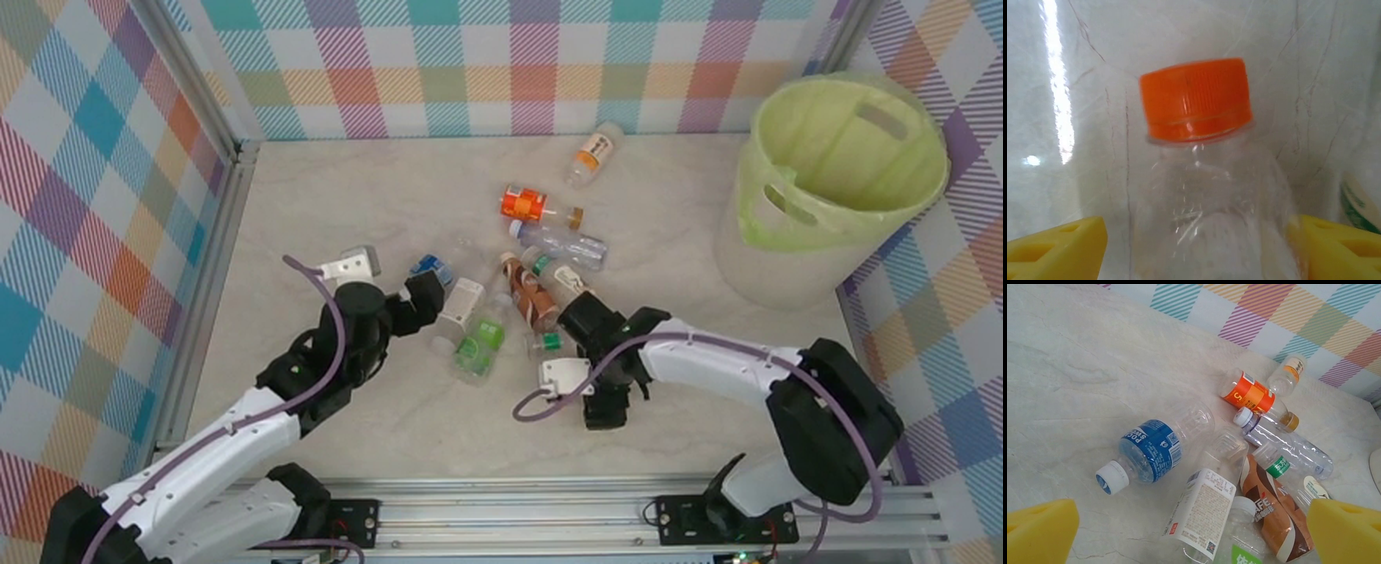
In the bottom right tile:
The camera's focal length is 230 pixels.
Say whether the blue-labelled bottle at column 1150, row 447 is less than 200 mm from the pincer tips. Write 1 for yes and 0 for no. 1
